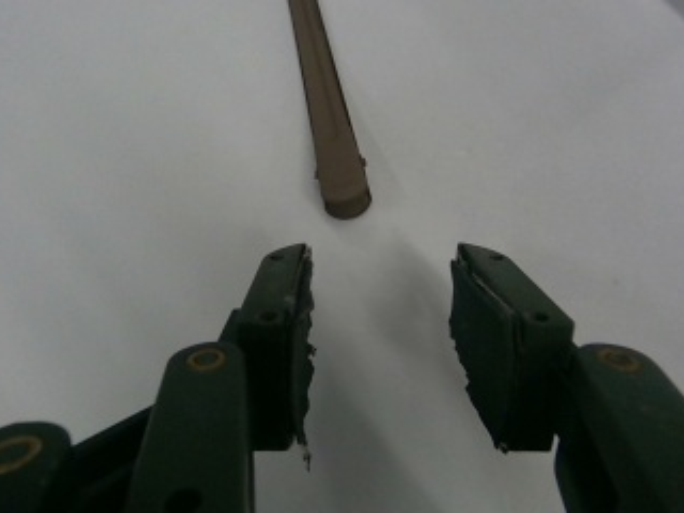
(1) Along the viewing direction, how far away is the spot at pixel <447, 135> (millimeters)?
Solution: 135
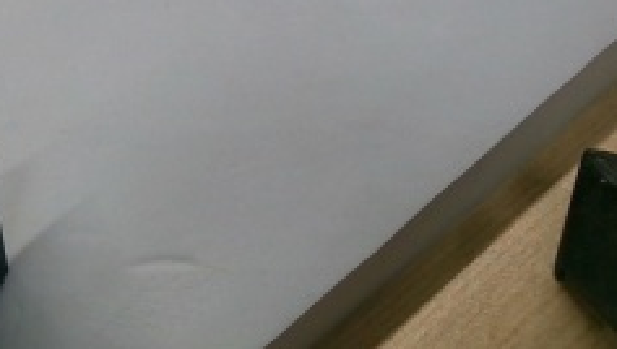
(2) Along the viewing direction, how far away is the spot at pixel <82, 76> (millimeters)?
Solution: 146
